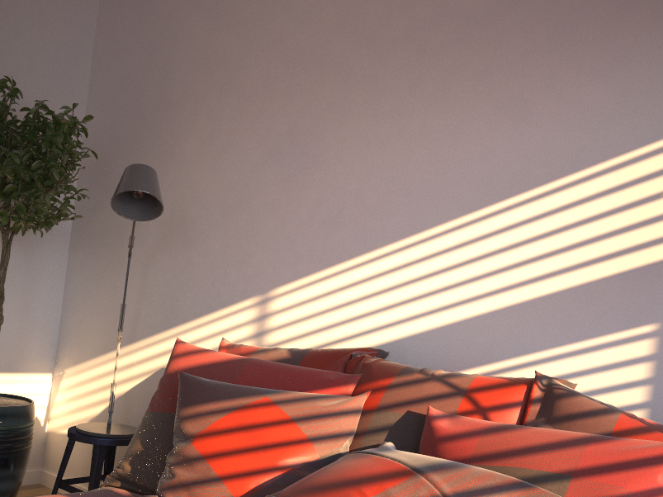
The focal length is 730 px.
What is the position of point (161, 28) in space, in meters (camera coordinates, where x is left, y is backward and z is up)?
(0.86, -3.80, 1.11)

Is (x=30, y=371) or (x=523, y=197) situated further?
(x=30, y=371)

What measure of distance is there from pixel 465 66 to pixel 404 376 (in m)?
1.15

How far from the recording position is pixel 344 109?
3.01 metres

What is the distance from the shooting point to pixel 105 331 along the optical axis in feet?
12.3

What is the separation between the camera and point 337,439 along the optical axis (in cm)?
209

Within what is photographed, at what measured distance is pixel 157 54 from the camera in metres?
3.80

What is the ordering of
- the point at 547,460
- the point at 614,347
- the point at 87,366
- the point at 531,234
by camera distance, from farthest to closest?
the point at 87,366
the point at 531,234
the point at 614,347
the point at 547,460

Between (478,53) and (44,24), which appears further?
(44,24)

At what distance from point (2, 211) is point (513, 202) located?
2166mm

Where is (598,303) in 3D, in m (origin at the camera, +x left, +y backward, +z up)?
(-0.83, -2.28, -0.17)

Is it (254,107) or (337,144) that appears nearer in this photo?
(337,144)

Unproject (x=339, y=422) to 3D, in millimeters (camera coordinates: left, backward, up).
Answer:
(-25, -2138, -516)

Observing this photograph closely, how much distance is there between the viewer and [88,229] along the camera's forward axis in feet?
13.0

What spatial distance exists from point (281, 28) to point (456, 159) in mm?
1119

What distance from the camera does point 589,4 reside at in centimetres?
245

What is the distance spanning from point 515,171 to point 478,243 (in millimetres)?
272

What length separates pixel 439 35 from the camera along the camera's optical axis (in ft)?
9.13

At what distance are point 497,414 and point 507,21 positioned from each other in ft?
4.50

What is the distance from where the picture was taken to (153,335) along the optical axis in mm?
3527

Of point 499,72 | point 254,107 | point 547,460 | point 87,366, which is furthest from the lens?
point 87,366

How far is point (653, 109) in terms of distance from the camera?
228 centimetres

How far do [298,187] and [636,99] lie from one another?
4.41 feet
